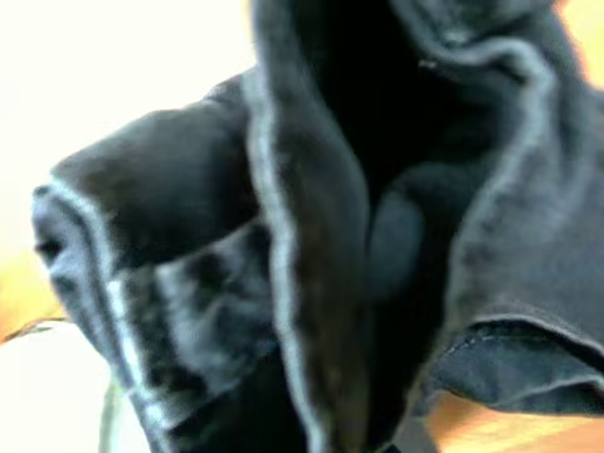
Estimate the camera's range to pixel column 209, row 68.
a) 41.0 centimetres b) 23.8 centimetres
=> a) 41.0 centimetres
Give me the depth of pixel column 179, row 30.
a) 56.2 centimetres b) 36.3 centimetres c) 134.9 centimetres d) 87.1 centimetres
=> b) 36.3 centimetres
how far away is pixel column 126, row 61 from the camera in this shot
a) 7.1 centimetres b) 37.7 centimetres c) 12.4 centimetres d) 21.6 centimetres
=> b) 37.7 centimetres
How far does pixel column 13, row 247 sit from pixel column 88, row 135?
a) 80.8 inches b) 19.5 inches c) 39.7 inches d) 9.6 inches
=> d) 9.6 inches
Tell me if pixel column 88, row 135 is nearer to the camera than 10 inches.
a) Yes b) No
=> b) No
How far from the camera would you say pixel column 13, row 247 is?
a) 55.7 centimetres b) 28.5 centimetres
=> a) 55.7 centimetres
